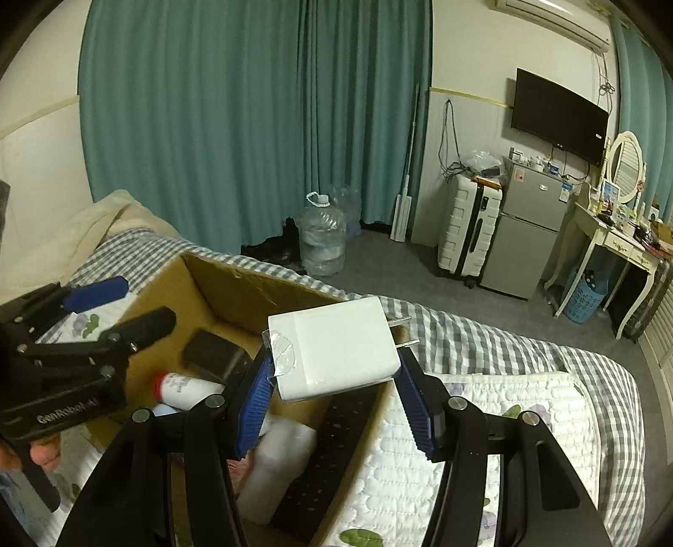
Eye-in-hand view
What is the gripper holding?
The gripper is holding a white plug charger with metal prongs.
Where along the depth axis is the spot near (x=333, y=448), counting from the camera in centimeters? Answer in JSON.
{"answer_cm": 17.7}
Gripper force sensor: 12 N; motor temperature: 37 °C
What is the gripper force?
12 N
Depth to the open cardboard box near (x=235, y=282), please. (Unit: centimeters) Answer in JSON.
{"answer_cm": 21.3}
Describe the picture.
A gripper holds a small white object above an open cardboard box on a bed, in a room with teal curtains, a small fridge, a suitcase, a wall-mounted TV and a dressing table.
